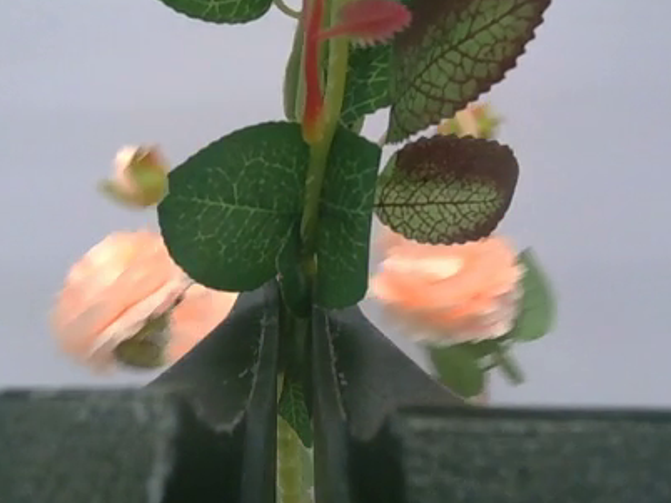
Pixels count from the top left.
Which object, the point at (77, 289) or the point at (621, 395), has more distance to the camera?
the point at (621, 395)
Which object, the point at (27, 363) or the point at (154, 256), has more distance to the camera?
the point at (27, 363)
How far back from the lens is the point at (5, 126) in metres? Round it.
0.57 metres
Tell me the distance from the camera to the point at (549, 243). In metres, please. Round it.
0.56 metres
